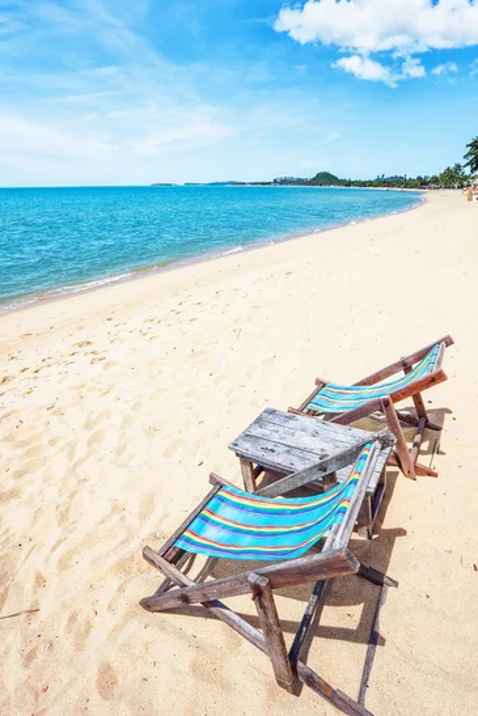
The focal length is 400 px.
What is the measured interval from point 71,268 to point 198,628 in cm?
1778

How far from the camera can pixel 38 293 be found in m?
14.2

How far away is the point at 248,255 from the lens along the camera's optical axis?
18735mm

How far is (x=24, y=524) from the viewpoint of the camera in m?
3.78

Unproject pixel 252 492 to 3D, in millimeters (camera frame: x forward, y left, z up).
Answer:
(3626, -118, -1216)

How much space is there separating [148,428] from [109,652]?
2.56 meters

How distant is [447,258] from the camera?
39.4 ft

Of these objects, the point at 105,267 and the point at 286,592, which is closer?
the point at 286,592

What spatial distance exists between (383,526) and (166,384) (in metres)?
3.63

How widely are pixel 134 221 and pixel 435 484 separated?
135ft

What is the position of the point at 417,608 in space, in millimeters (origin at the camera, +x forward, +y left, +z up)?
(2814, -1247, -1746)

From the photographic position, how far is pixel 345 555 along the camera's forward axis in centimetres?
182

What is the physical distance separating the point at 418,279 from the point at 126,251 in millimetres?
16139

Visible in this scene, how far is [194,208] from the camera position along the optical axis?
62999mm

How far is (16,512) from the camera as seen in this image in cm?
391

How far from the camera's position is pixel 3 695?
8.39 ft

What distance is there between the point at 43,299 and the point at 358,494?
13690mm

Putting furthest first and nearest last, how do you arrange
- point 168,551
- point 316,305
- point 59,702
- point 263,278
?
1. point 263,278
2. point 316,305
3. point 168,551
4. point 59,702

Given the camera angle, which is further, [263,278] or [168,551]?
[263,278]

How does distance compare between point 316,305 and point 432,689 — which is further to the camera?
point 316,305

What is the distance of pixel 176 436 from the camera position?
4.86m

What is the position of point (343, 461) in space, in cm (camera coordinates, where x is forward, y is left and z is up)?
(286, -75, -74)

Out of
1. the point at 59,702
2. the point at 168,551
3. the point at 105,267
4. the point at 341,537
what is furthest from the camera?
the point at 105,267
